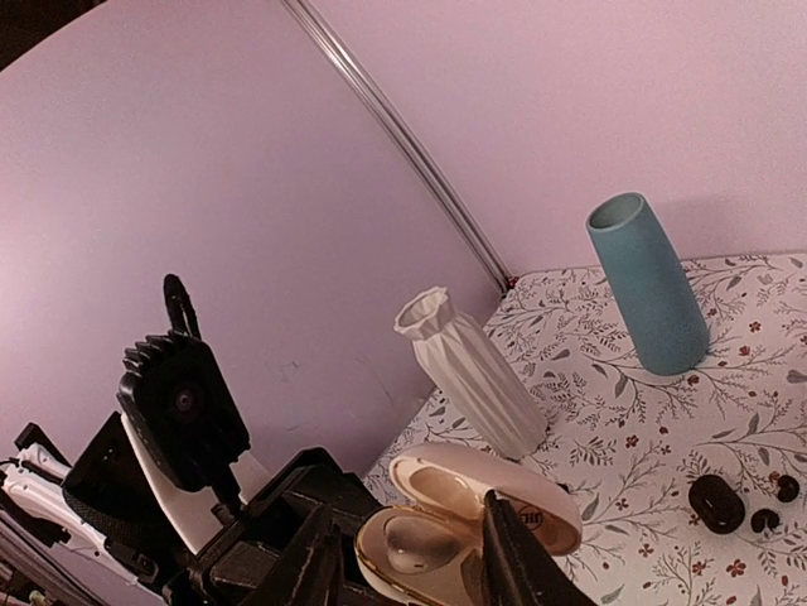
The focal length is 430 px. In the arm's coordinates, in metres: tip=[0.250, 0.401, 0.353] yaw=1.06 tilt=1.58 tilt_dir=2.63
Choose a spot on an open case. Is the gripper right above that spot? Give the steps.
Open case: at (435, 537)
Going straight down, the gripper lands at: (432, 536)
Gap right in the image ≈ 0.001 m
Gap up in the image ≈ 0.000 m
Image right, in the arm's axes = (cos(yaw), sin(yaw)) = (cos(1.06), sin(1.06)) = (0.489, 0.872)
Image up, in the arm's axes = (-sin(yaw), cos(yaw)) = (-0.872, 0.489)
Move = gap right × image right + gap up × image up = 0.001 × (0.489, 0.872) + 0.000 × (-0.872, 0.489) = (0.000, 0.001) m
Target = tip + move = (0.250, 0.401) + (0.000, 0.001) = (0.250, 0.402) m
Distance to move = √(0.000² + 0.001²) = 0.001 m
Lined up (within 0.02 m)? 0.001 < 0.02, so yes
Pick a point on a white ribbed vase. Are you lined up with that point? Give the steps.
White ribbed vase: at (474, 371)
Going straight down, the gripper lands at: (432, 536)
Gap right in the image ≈ -0.046 m (measured parallel to the ground, though from here the point appears right of the landing spot)
Gap up in the image ≈ 0.320 m
Image right, in the arm's axes = (cos(yaw), sin(yaw)) = (cos(1.06), sin(1.06)) = (0.489, 0.872)
Image up, in the arm's axes = (-sin(yaw), cos(yaw)) = (-0.872, 0.489)
Move = gap right × image right + gap up × image up = -0.046 × (0.489, 0.872) + 0.320 × (-0.872, 0.489) = (-0.302, 0.116) m
Target = tip + move = (0.250, 0.401) + (-0.302, 0.116) = (-0.052, 0.517) m
Distance to move = √((-0.302)² + 0.116²) = 0.324 m
Lined up (within 0.02 m)? 0.324 ≥ 0.02, so no
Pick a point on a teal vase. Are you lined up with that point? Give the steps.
Teal vase: at (650, 285)
Going straight down, the gripper lands at: (432, 536)
Gap right in the image ≈ 0.160 m
Gap up in the image ≈ 0.303 m
Image right, in the arm's axes = (cos(yaw), sin(yaw)) = (cos(1.06), sin(1.06)) = (0.489, 0.872)
Image up, in the arm's axes = (-sin(yaw), cos(yaw)) = (-0.872, 0.489)
Move = gap right × image right + gap up × image up = 0.160 × (0.489, 0.872) + 0.303 × (-0.872, 0.489) = (-0.186, 0.288) m
Target = tip + move = (0.250, 0.401) + (-0.186, 0.288) = (0.064, 0.689) m
Distance to move = √((-0.186)² + 0.288²) = 0.343 m
Lined up (within 0.02 m)? 0.343 ≥ 0.02, so no
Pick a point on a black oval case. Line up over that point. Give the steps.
Black oval case: at (716, 501)
Going straight down, the gripper lands at: (432, 536)
Gap right in the image ≈ 0.100 m
Gap up in the image ≈ 0.122 m
Image right, in the arm's axes = (cos(yaw), sin(yaw)) = (cos(1.06), sin(1.06)) = (0.489, 0.872)
Image up, in the arm's axes = (-sin(yaw), cos(yaw)) = (-0.872, 0.489)
Move = gap right × image right + gap up × image up = 0.100 × (0.489, 0.872) + 0.122 × (-0.872, 0.489) = (-0.057, 0.147) m
Target = tip + move = (0.250, 0.401) + (-0.057, 0.147) = (0.193, 0.548) m
Distance to move = √((-0.057)² + 0.147²) = 0.158 m
Lined up already (within 0.02 m)? 0.158 ≥ 0.02, so no
